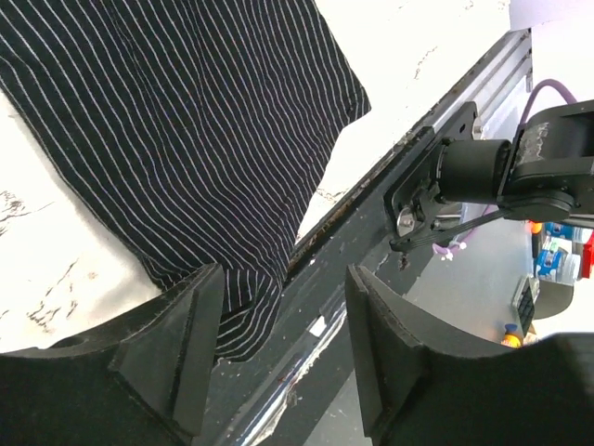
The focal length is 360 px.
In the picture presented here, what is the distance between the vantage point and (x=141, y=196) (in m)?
0.169

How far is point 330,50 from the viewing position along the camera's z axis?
23.3cm

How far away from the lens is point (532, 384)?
0.119 ft

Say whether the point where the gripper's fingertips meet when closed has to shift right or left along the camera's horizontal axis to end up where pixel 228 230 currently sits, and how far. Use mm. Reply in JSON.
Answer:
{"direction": "left", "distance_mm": 33}

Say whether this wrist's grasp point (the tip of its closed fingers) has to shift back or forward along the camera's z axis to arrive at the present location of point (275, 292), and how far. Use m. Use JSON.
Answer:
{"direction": "forward", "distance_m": 0.060}

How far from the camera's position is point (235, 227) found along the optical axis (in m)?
0.207

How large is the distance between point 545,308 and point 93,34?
145.7 cm

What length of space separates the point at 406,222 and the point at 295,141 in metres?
0.157

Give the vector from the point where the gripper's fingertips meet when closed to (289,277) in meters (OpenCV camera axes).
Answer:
(-0.001, 0.017, 0.111)

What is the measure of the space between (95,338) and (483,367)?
71mm

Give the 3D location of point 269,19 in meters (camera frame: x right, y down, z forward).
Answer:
(-0.017, -0.117, 0.204)

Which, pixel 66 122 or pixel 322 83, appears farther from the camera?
pixel 322 83

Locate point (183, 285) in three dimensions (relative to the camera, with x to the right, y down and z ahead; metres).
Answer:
(-0.037, 0.018, 0.115)

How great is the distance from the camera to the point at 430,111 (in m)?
0.363

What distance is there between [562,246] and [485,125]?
1.593 ft

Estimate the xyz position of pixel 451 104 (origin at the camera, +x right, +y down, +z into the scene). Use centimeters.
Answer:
(16.5, -13.4, 39.4)

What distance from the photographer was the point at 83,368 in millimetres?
52

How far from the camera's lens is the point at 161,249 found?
176mm

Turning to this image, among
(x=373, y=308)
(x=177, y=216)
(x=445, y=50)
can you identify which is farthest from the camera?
(x=445, y=50)

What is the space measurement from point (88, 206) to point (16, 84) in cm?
5.1

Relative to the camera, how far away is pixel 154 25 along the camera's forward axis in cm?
16.2

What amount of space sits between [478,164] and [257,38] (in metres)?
0.234

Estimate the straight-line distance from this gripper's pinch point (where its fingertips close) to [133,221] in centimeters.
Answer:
7.6

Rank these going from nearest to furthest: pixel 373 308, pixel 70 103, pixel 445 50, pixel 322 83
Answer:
pixel 373 308
pixel 70 103
pixel 322 83
pixel 445 50

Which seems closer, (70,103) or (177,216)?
(70,103)

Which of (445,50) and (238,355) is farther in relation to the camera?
(445,50)

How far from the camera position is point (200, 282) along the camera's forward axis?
0.117 m
